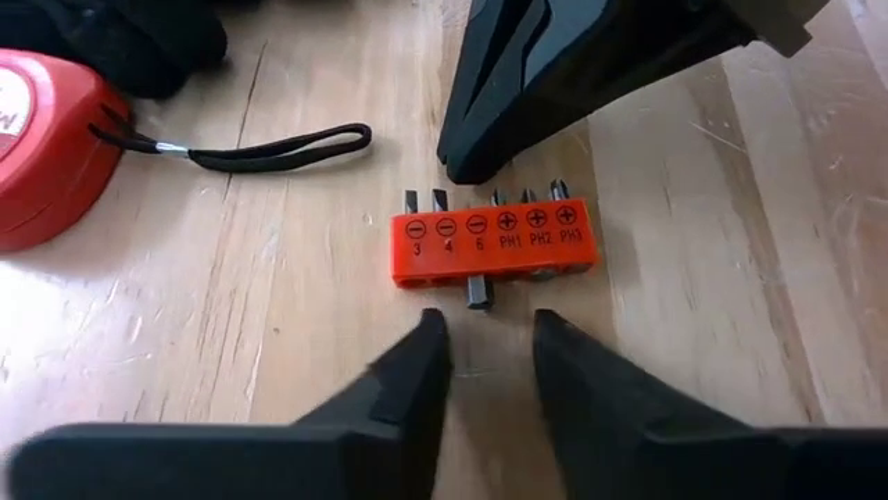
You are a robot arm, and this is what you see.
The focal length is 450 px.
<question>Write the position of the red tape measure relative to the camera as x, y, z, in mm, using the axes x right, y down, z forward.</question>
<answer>(-106, -28, 116)</answer>
